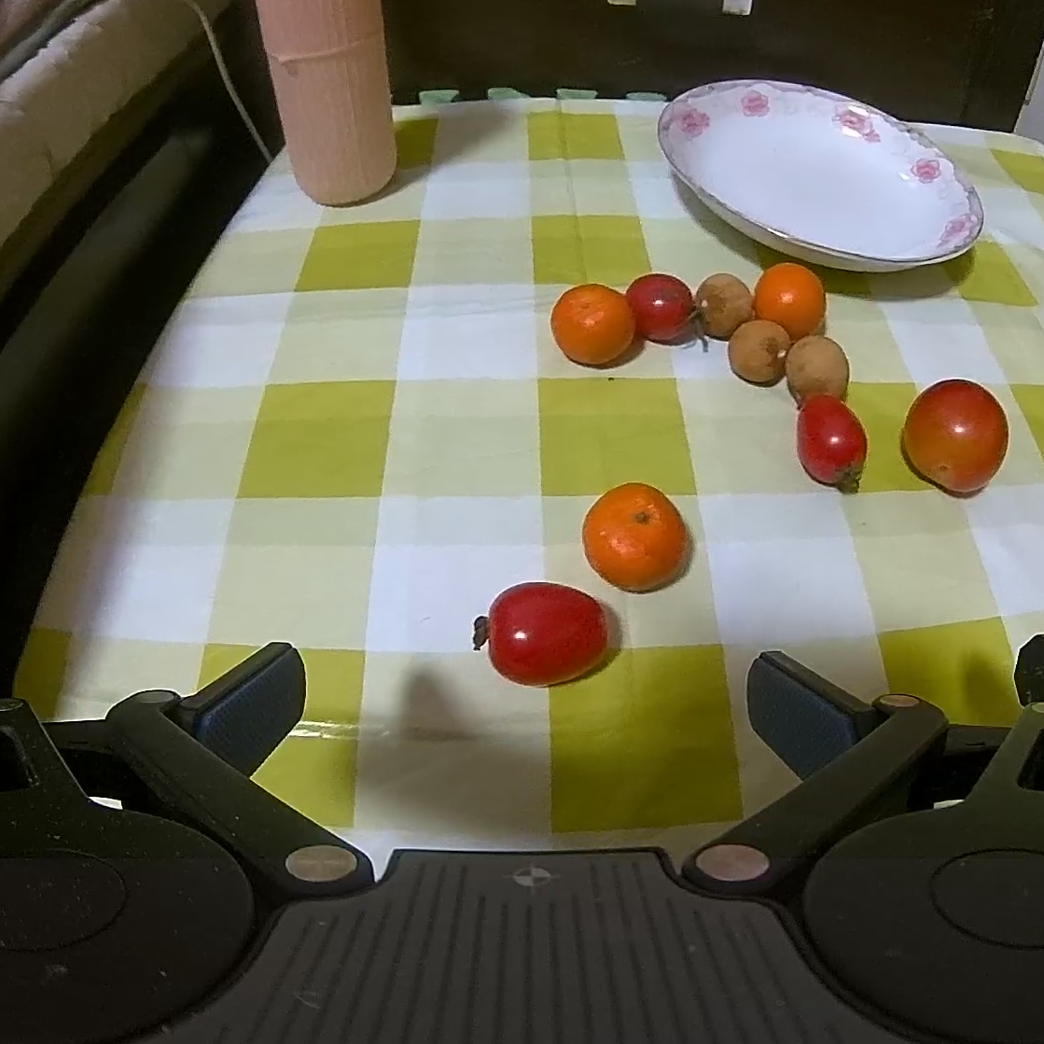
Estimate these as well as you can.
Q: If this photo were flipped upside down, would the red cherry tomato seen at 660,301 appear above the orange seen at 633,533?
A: No.
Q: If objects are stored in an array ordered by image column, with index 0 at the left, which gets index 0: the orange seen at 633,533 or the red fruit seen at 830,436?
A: The orange.
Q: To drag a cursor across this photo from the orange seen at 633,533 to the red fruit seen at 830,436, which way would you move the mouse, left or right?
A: Right.
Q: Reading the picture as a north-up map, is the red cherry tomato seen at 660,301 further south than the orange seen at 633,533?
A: No.
